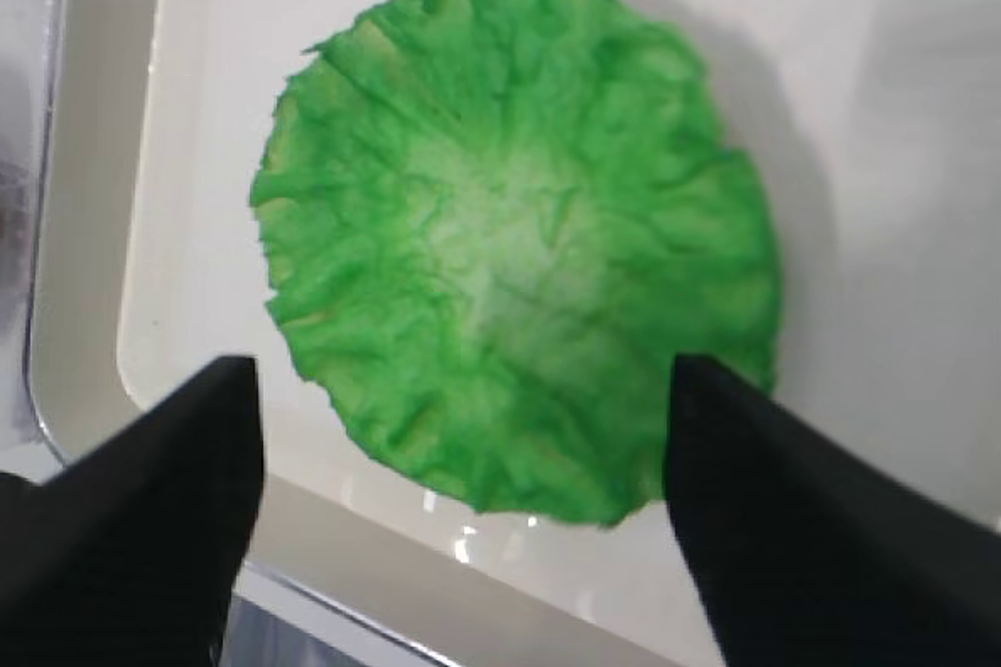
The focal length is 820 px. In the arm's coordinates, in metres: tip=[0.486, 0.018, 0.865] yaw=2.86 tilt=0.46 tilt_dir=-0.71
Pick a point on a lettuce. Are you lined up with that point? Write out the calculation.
Lettuce: pixel (512, 215)
Going straight down, the gripper lands at: (565, 318)
Error right in the picture: about -0.013 m
Error up in the picture: about 0.020 m
Picture right, in the arm's axes = (cos(yaw), sin(yaw)) = (cos(2.86), sin(2.86)) = (-0.961, 0.278)
Picture up, in the arm's axes = (-sin(yaw), cos(yaw)) = (-0.278, -0.961)
Move = error right * picture right + error up * picture up = -0.013 * (-0.961, 0.278) + 0.020 * (-0.278, -0.961) = (0.007, -0.023) m
New position = tip + move = (0.486, 0.018) + (0.007, -0.023) = (0.493, -0.005) m
Distance to move = sqrt(0.007^2 + (-0.023)^2) = 0.024 m
Lined up (within 0.02 m)? 0.024 >= 0.02, so no
